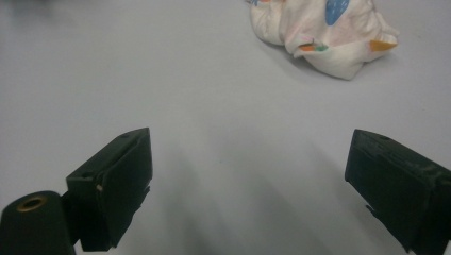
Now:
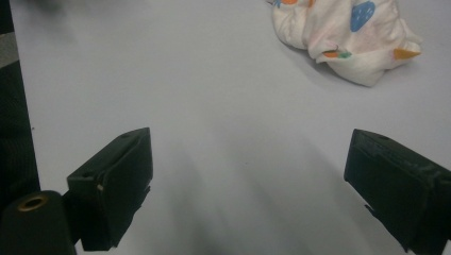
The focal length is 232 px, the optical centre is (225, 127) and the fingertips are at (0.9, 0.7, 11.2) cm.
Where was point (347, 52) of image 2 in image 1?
[323, 45]
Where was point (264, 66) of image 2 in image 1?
[241, 63]
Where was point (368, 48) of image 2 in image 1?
[344, 40]
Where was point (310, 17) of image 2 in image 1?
[285, 11]
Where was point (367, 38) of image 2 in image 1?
[343, 31]
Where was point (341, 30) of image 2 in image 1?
[317, 23]
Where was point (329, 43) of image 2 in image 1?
[304, 36]
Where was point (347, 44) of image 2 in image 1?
[323, 37]
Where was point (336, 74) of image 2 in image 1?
[314, 68]
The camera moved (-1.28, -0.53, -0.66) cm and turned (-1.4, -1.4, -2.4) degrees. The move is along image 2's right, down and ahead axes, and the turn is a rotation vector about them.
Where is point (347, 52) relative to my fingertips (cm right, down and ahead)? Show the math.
Same point in image 1: (323, 45)
Lens distortion: small
With the camera's turn undone = (323, 45) rotated by (1.4, 1.4, 2.4) degrees = (334, 42)
Disparity in x = 334 - 347 = -13 px
Pixels from centre = 334 - 225 = 109 px
Depth = (focal length * move right - pixels from centre * move ahead) / disparity = (232 * (-1.28) - 109 * (-0.66)) / (-13) = (-296.96 - (-71.94)) / (-13) = -225.02 / (-13) = 17.3 cm
Right of the camera = (x - centre x) * depth / focal length = (347 - 225) * 17.3 / 232 = 9.1 cm
Down from the camera = (y - centre y) * depth / focal length = (52 - 127) * 17.3 / 232 = -5.6 cm
Offset = (right, down, depth) - fingertips = (9.1, -5.6, 17.3) - (0.9, 0.7, 11.2) = (8.2, -6.3, 6.1) cm
Between the fingers? no
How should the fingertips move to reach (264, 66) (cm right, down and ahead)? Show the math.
Same point in image 1: (241, 63)
Lens distortion: small
With the camera's turn undone = (241, 63) rotated by (1.4, 1.4, 2.4) degrees = (250, 58)
Disparity in x = 250 - 264 = -14 px
Pixels from centre = 250 - 225 = 25 px
Depth = (focal length * move right - pixels from centre * move ahead) / disparity = (232 * (-1.28) - 25 * (-0.66)) / (-14) = (-296.96 - (-16.5)) / (-14) = -280.46 / (-14) = 20.0 cm
Right of the camera = (x - centre x) * depth / focal length = (264 - 225) * 20.0 / 232 = 3.4 cm
Down from the camera = (y - centre y) * depth / focal length = (66 - 127) * 20.0 / 232 = -5.3 cm
Offset = (right, down, depth) - fingertips = (3.4, -5.3, 20.0) - (0.9, 0.7, 11.2) = (2.5, -6.0, 8.8) cm
Between the fingers? no
